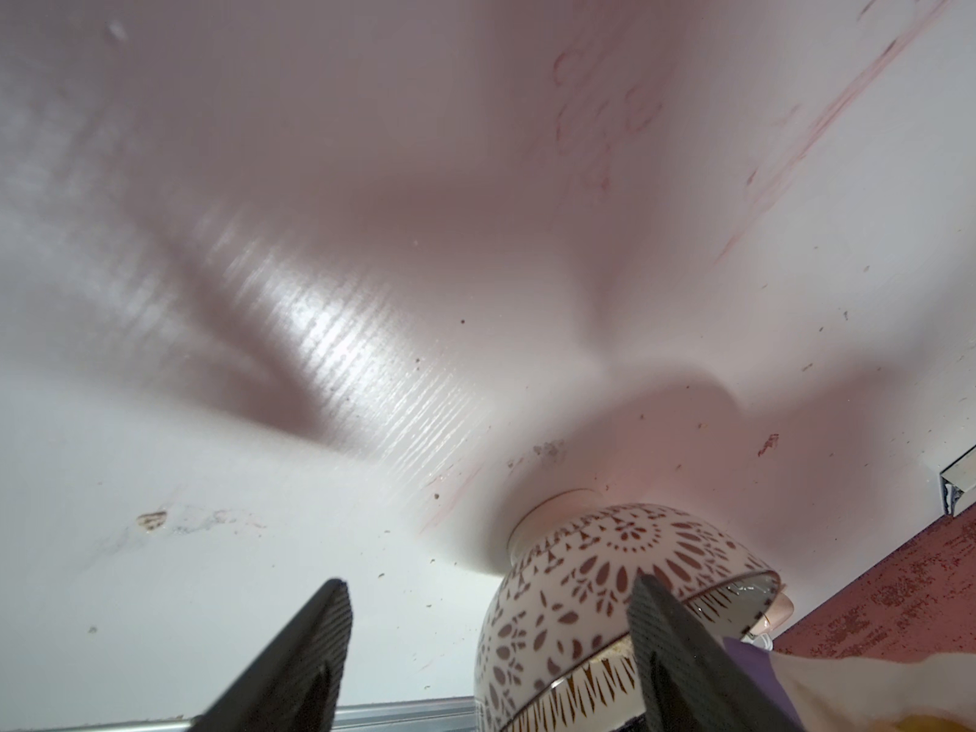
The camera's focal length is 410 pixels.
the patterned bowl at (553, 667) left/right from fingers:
right by 0.7 in
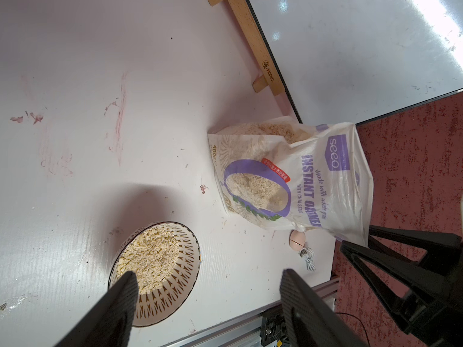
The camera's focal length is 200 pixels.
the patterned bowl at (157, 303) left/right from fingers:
left by 2.6 in
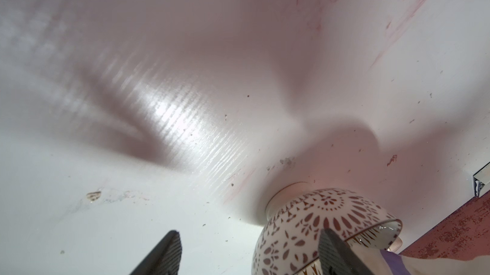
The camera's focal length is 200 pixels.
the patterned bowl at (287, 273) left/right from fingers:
right by 0.8 in
